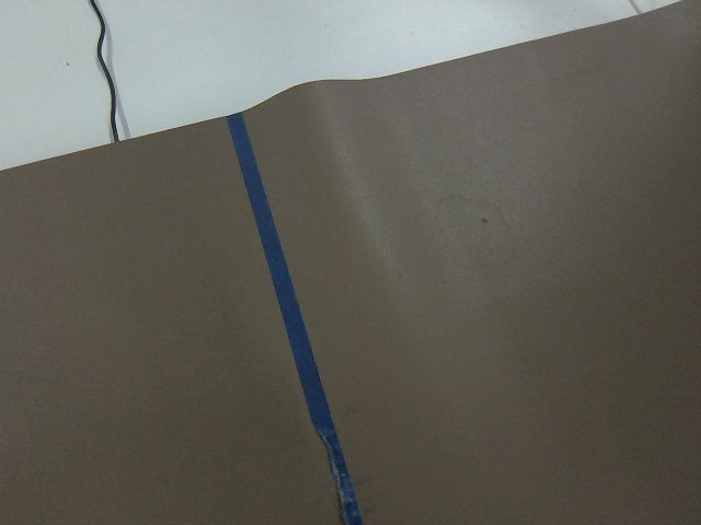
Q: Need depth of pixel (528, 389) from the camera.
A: About 26.0 cm.
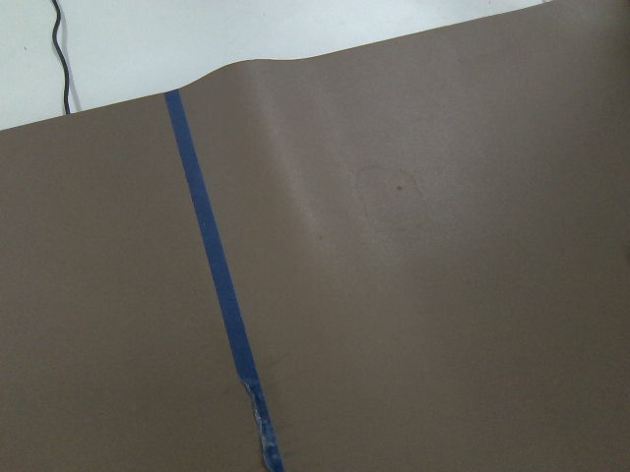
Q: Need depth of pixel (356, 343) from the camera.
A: About 25.4 cm.
